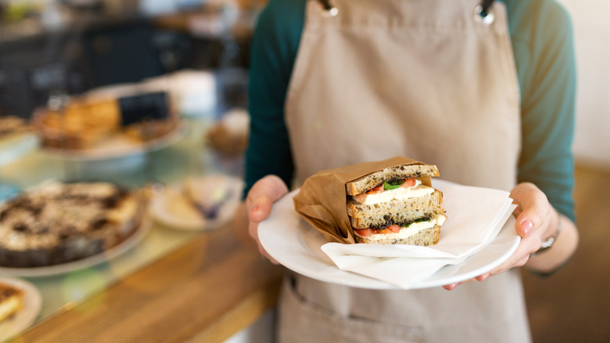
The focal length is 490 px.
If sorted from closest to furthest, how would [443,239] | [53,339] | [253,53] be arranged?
[443,239] < [53,339] < [253,53]

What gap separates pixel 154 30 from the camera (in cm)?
449

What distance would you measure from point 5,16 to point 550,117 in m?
3.14

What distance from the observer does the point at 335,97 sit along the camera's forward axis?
41.3 inches

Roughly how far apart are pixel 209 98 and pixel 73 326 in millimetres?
1209

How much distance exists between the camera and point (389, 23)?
103 centimetres

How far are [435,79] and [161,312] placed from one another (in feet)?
2.59

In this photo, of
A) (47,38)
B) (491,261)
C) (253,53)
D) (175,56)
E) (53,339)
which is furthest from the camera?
(47,38)

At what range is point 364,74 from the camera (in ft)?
3.47

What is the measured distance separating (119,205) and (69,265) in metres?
0.27

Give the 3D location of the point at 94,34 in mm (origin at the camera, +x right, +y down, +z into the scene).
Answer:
(-1842, -1200, 4297)

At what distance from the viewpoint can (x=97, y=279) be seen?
118cm

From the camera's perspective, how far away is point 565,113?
994 mm

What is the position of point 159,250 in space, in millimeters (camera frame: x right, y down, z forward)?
(-395, 213, 1331)

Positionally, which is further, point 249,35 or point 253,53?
point 249,35

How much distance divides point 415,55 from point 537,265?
56 centimetres

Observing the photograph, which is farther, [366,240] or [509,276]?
[509,276]

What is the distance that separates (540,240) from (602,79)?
1.30m

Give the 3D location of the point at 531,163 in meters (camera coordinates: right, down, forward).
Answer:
(0.48, -0.02, 1.03)

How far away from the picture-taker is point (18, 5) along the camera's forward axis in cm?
309

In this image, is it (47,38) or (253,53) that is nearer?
(253,53)

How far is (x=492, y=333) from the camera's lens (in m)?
1.10

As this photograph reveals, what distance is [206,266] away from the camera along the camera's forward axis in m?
1.30
